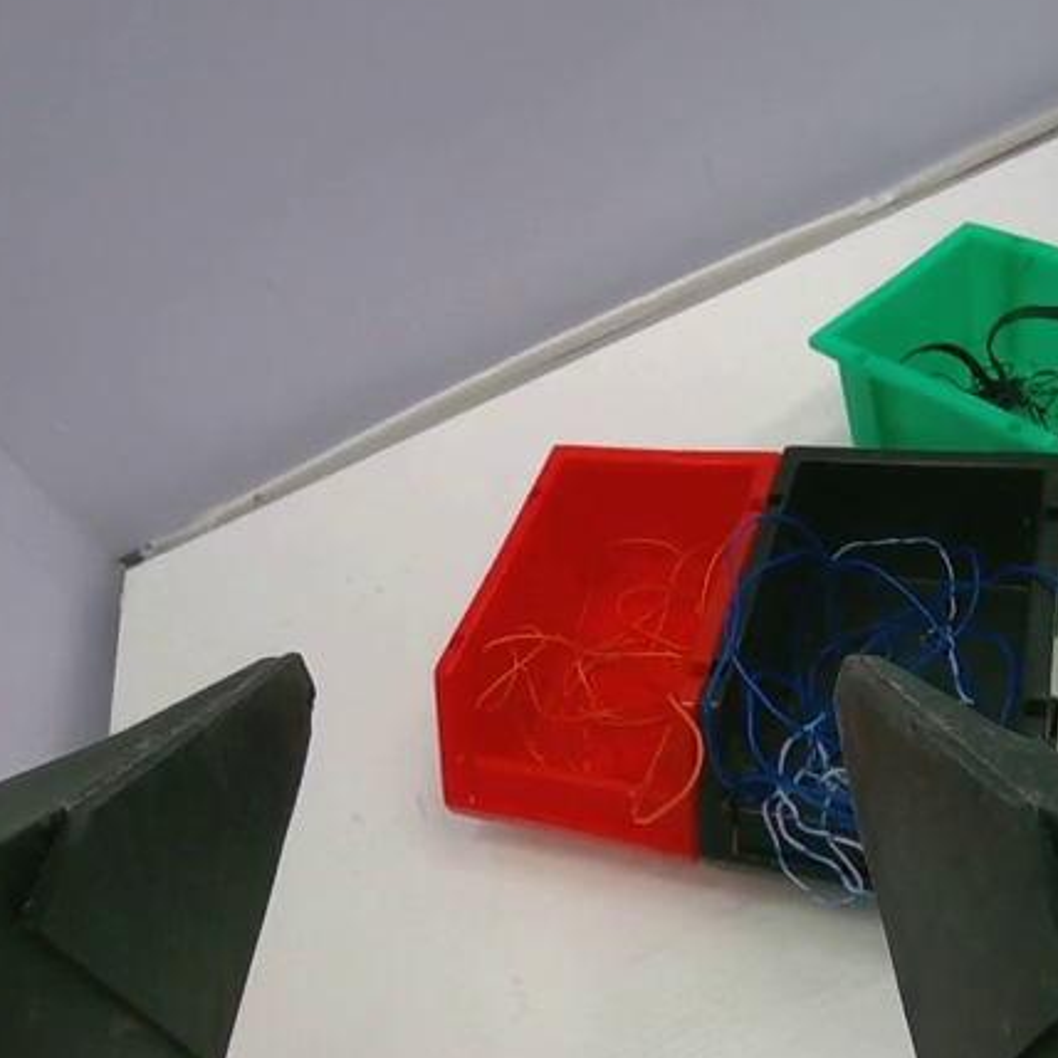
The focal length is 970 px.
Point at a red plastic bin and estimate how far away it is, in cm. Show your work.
Location: (579, 658)
Edge pixels: (553, 826), (631, 451)
Size in the image = sqrt((631 - 553)^2 + (826 - 451)^2) = 383 px
Physical size: about 17.9 cm
Distance from the camera = focal length * physical size / size in the image = 970 * 17.9 / 383 = 45.3 cm
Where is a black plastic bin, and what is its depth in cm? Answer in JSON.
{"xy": [1002, 505], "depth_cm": 39.9}
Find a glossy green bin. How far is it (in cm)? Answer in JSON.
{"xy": [980, 270], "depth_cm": 50.9}
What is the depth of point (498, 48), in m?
0.57
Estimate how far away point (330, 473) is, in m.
0.67
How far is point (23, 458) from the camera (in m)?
0.64
